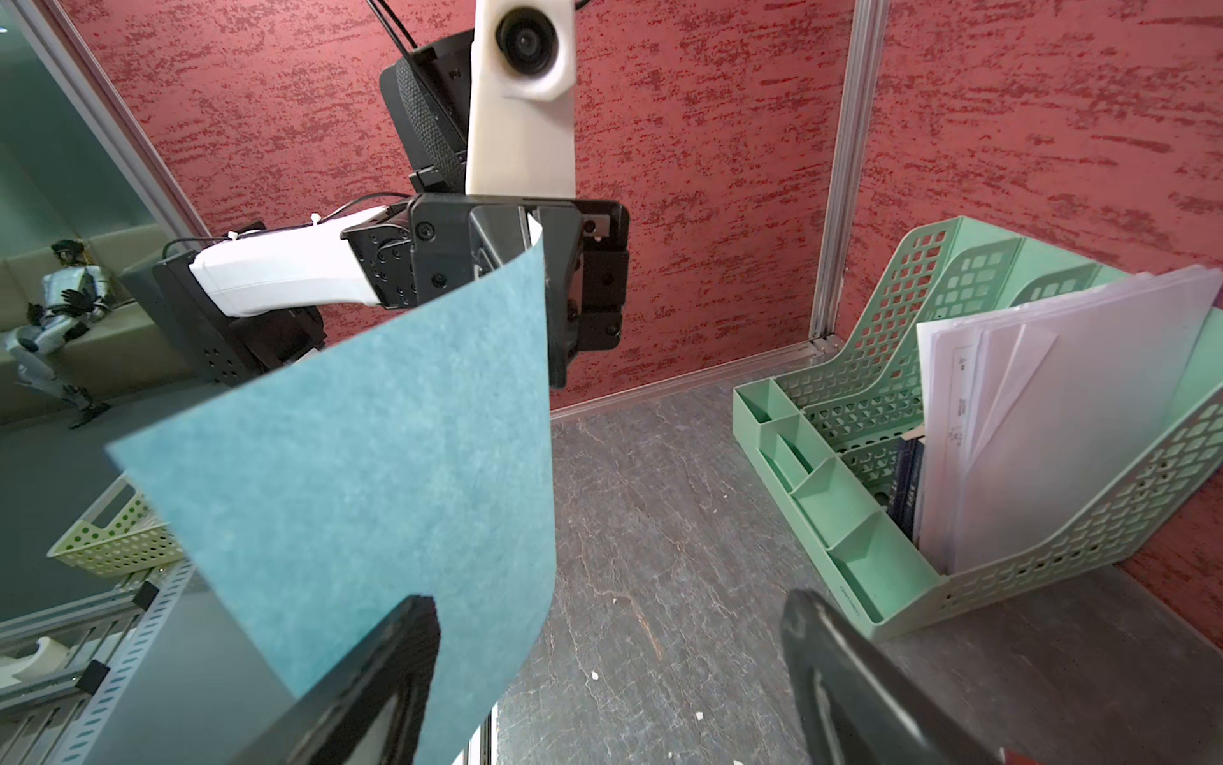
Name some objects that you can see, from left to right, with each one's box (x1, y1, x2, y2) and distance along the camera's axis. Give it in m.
1. yellow plastic basket: [47, 474, 184, 577], 0.655 m
2. green plastic file organizer: [733, 217, 1223, 639], 0.570 m
3. dark blue book: [887, 439, 917, 526], 0.425 m
4. white paper stack: [915, 266, 1223, 574], 0.390 m

